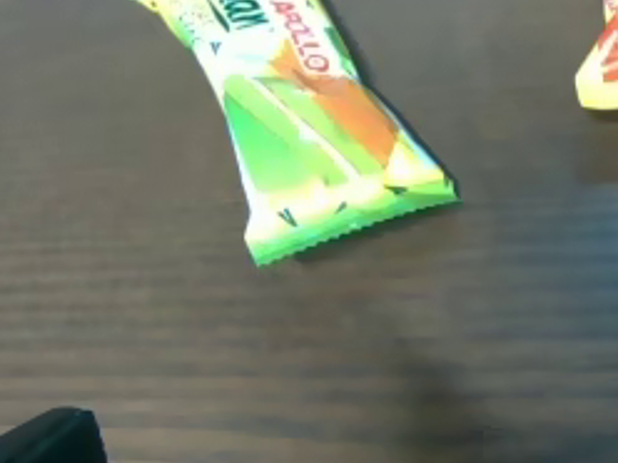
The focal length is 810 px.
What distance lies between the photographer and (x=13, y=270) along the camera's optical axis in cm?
26.0

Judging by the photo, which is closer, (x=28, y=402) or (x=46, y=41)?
(x=28, y=402)

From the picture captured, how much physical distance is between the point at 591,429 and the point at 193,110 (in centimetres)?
15.9

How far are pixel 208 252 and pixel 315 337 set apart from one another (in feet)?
0.143

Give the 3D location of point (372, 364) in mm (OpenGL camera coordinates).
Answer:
(17, -34, -211)

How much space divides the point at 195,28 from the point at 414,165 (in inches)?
3.26

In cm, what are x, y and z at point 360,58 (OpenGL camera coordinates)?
(1.7, 5.7, -26.4)

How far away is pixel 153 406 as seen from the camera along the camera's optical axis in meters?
0.224

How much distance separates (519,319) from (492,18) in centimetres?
10.7

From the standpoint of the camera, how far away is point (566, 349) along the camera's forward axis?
198 millimetres

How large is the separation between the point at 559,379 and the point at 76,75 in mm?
194

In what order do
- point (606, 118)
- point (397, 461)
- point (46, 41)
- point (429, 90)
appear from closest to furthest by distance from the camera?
1. point (397, 461)
2. point (606, 118)
3. point (429, 90)
4. point (46, 41)

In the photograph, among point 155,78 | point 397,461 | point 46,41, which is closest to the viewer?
point 397,461

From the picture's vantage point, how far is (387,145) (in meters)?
0.215

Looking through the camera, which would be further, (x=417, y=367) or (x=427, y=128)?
(x=427, y=128)

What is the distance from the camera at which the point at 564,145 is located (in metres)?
0.226

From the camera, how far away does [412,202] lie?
0.704 feet

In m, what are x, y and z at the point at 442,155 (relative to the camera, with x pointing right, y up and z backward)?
(0.040, 0.022, -0.237)

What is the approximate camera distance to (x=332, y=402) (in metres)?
0.210

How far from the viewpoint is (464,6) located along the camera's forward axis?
263 mm

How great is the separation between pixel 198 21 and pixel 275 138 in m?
0.054

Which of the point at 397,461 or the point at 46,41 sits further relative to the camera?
the point at 46,41

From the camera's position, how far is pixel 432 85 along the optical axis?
250 millimetres
